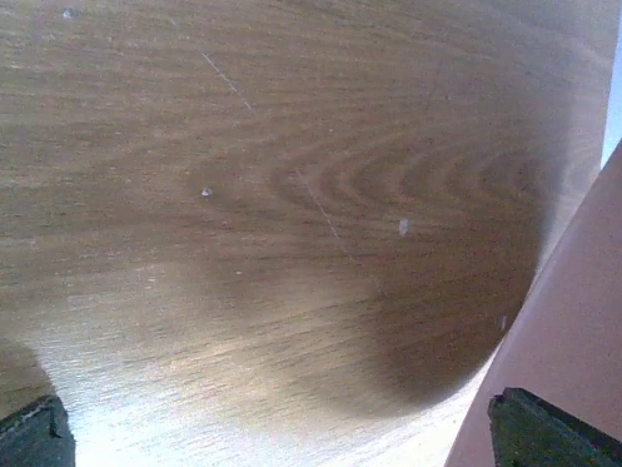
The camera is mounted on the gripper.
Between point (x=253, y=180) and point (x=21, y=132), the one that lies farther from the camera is point (x=253, y=180).
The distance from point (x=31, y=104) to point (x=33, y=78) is 0.2 inches.
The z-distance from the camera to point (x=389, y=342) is 6.4 inches.
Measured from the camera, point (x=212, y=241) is 4.4 inches away.
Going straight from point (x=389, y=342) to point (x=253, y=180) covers 3.0 inches.
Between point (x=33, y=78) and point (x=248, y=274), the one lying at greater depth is point (x=248, y=274).
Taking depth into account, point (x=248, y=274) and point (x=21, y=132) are 2.3 inches apart.
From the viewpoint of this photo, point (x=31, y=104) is 3.3 inches away.
